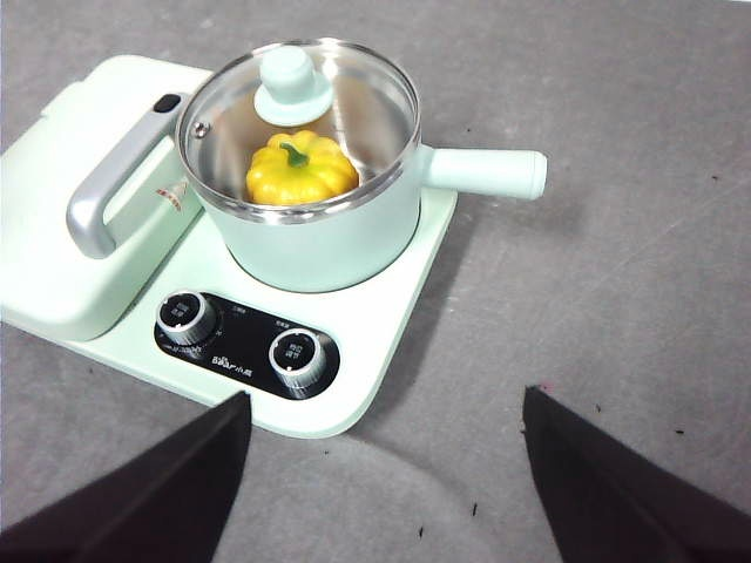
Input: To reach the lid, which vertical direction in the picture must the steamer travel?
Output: up
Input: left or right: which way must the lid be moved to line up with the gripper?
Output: right
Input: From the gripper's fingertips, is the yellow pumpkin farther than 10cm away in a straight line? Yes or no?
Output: yes
